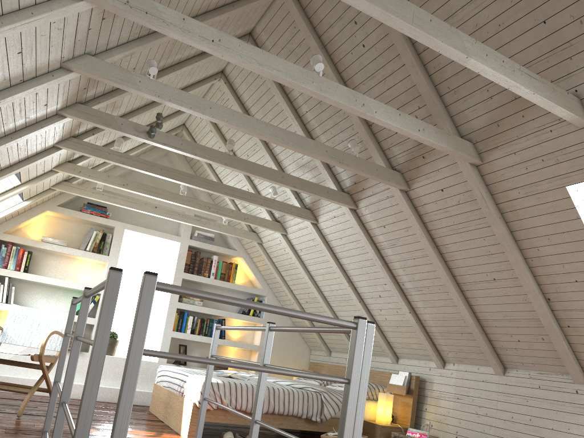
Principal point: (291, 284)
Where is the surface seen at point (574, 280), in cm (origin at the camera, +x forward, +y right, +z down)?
(274, 154, -2)

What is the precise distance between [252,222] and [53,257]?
7.03 ft

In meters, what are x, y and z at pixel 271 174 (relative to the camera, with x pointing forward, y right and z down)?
(3.49, -0.14, -0.76)

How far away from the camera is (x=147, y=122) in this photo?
4.30 metres

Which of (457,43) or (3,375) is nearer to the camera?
(457,43)

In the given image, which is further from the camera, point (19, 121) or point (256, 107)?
point (256, 107)

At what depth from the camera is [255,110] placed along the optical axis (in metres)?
4.07

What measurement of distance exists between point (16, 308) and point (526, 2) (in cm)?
403

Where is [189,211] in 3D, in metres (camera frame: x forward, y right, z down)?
(5.62, -1.15, -0.82)

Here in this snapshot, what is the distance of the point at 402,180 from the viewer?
325cm

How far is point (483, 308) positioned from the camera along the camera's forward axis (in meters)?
3.42

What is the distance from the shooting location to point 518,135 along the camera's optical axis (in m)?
2.49

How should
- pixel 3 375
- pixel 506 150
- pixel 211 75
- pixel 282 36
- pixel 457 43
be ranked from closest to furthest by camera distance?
pixel 457 43, pixel 506 150, pixel 282 36, pixel 211 75, pixel 3 375

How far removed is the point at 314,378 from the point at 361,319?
24cm

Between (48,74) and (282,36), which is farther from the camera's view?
(282,36)

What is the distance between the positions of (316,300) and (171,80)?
8.52ft

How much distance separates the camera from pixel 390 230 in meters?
3.67

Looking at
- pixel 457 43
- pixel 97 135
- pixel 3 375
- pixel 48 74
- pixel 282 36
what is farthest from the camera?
pixel 3 375

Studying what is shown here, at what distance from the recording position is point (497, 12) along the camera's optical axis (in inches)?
87.5

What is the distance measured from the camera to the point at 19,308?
4.09m

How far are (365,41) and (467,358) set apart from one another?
2.40 meters

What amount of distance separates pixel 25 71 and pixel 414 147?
82.5 inches

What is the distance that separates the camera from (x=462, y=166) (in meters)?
2.80
